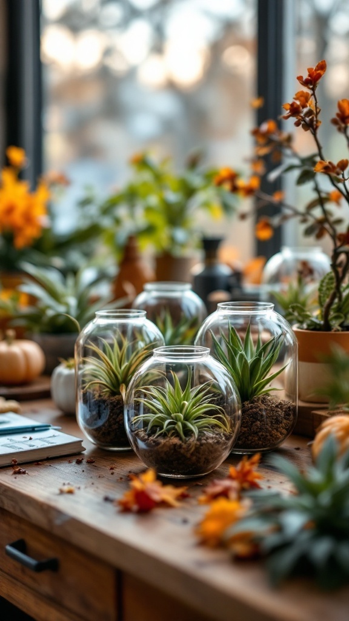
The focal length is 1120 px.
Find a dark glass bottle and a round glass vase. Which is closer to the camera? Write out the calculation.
Dark glass bottle: at (211, 271), depth ≈ 192.4 cm
Round glass vase: at (256, 369), depth ≈ 142.9 cm
Compare the depths: 142.9 < 192.4
Closer to the camera: round glass vase
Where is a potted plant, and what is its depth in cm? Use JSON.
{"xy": [164, 211], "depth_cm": 223.0}
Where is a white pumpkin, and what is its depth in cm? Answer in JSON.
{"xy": [64, 386], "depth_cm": 164.7}
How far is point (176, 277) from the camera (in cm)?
211.1
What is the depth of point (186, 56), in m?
2.422
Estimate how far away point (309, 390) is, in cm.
152.6
